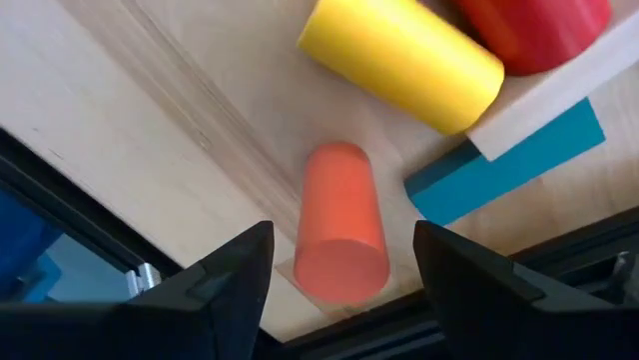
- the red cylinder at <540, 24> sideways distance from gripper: 5 centimeters to the right
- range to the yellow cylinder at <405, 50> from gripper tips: 6 centimeters
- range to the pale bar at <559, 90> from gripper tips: 8 centimeters
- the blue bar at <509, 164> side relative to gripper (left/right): Right
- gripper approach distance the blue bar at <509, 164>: 2 centimeters
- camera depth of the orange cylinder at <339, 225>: 9 centimeters
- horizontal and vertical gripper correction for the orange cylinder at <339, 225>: 0 centimeters to the left, 1 centimeter up
